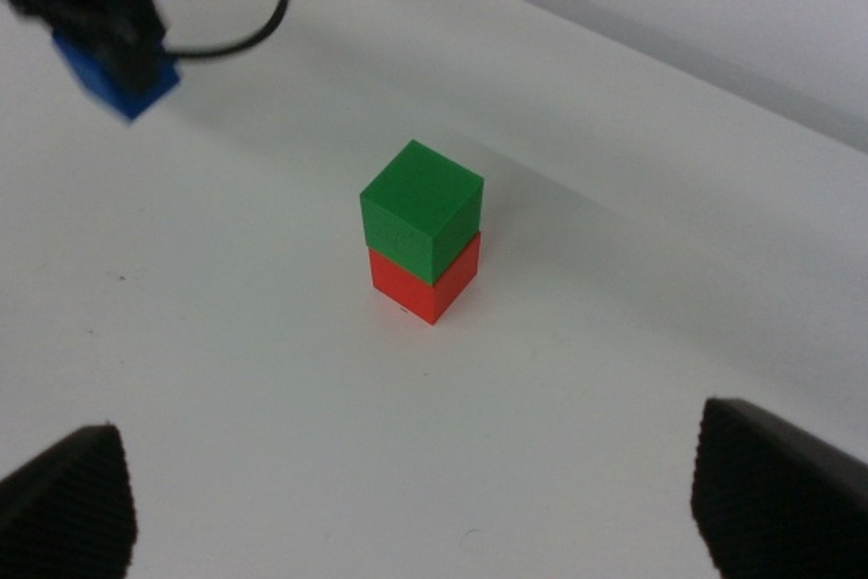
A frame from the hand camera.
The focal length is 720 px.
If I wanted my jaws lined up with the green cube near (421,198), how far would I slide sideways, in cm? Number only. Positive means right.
+1.3
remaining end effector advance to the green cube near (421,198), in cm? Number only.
29.0
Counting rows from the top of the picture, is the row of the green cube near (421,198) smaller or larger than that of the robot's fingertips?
smaller
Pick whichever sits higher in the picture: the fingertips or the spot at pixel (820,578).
the fingertips
